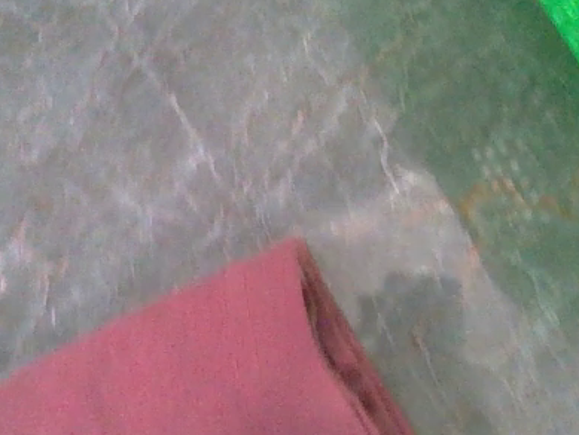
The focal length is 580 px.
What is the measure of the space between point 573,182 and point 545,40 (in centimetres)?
4.1

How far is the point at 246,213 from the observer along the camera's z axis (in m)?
0.172

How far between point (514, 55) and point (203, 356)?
119 millimetres

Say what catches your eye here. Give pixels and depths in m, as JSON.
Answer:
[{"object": "grey bench", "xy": [64, 81], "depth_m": 0.191}]

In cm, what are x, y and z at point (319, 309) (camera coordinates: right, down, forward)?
(0.8, 2.5, 15.8)

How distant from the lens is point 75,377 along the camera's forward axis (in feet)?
0.523

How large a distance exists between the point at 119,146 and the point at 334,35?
7.3 cm

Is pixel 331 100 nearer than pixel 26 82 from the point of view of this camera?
Yes

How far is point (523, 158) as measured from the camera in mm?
159

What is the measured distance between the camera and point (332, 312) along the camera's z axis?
0.159 m

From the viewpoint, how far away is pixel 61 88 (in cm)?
19.1

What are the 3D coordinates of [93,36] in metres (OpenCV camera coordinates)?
(-0.062, -0.057, 0.192)

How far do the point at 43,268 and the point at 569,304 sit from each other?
15.4 centimetres

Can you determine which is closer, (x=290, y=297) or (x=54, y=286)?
(x=290, y=297)

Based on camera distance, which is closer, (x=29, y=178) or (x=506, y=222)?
(x=506, y=222)

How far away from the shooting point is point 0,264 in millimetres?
185

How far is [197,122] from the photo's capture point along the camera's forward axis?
0.590ft

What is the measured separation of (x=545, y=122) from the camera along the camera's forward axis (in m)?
0.159
